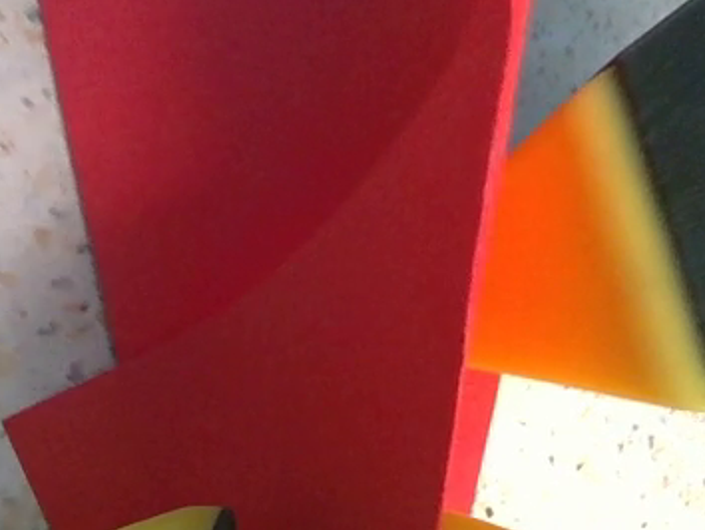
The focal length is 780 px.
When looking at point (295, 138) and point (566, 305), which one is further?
point (295, 138)

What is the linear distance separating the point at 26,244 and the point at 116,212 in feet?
0.046

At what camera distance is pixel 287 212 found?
123 mm

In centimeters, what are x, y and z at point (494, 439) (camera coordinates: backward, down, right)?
(-15.3, 3.4, 2.8)

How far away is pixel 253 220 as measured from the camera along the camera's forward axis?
0.399 feet

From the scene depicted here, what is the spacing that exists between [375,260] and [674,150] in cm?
3.2

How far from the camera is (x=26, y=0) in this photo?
0.363 ft

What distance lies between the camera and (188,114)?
0.121 m

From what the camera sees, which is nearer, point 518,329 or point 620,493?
point 518,329

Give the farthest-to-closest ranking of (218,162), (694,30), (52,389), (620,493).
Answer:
(620,493)
(218,162)
(52,389)
(694,30)

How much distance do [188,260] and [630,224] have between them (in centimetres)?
6.4

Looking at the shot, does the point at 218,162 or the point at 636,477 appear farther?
the point at 636,477

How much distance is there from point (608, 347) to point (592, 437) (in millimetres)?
97

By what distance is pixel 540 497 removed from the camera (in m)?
0.158

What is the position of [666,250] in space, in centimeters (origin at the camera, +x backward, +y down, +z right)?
(-7.9, -0.1, 3.1)

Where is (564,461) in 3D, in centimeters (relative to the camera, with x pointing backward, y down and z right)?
(-16.5, 4.1, 4.4)

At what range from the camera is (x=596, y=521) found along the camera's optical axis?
16.7 cm

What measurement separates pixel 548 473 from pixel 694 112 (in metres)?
0.101

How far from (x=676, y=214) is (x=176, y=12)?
8.3cm

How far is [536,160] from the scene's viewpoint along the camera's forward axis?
0.086 metres

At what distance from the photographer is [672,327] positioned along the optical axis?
0.079 m

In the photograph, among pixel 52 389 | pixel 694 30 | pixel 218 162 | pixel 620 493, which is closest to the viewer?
pixel 694 30

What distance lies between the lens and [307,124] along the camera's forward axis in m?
0.126
